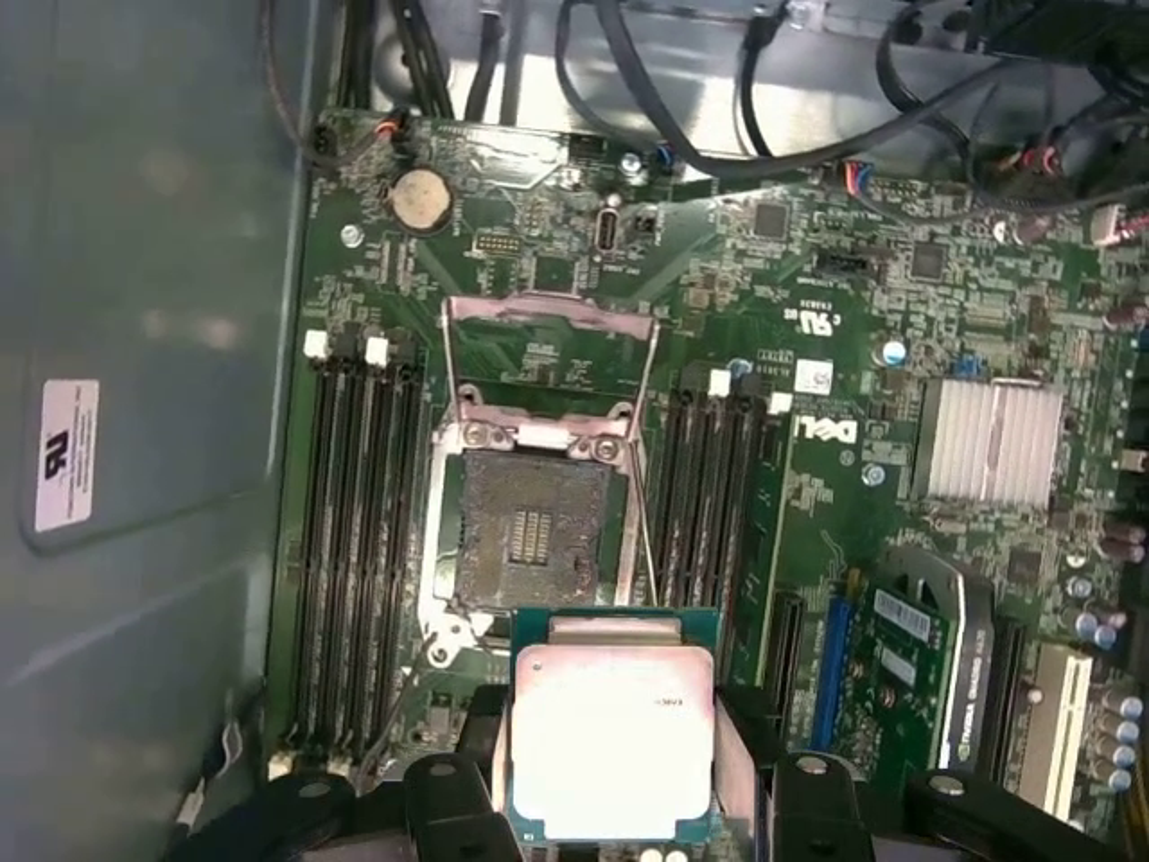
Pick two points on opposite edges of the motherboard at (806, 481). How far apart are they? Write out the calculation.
Actual size: about 30.7 cm
Opposite edges: (288, 439), (1125, 507)
Size in pixels = sqrt((1125 - 288)^2 + (507 - 439)^2) = 840 px
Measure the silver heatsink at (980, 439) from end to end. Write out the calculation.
Actual size: about 4.6 cm
Opposite edges: (922, 433), (1056, 447)
Size in pixels = sqrt((1056 - 922)^2 + (447 - 433)^2) = 135 px
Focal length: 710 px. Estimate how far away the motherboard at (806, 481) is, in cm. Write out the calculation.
Depth = focal length * actual size / size in pixels = 710 * 30.7 / 840 = 25.9 cm
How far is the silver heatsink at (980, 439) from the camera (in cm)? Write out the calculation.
Depth = focal length * actual size / size in pixels = 710 * 4.6 / 135 = 24.2 cm
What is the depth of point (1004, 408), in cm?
24.6
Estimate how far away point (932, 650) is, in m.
0.196
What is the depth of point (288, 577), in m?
0.257
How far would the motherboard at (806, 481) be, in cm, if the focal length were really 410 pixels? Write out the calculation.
Depth = focal length * actual size / size in pixels = 410 * 30.7 / 840 = 15.0 cm
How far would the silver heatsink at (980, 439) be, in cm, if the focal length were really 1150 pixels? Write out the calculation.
Depth = focal length * actual size / size in pixels = 1150 * 4.6 / 135 = 39.2 cm
